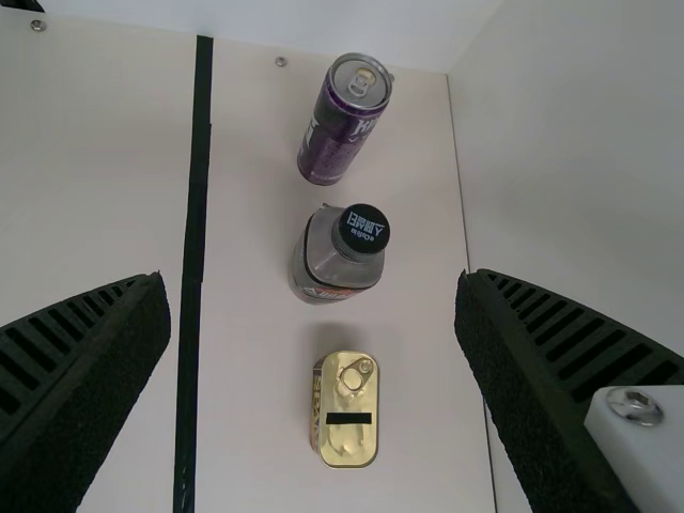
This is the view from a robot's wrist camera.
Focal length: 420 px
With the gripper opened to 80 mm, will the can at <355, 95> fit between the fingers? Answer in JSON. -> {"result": true}
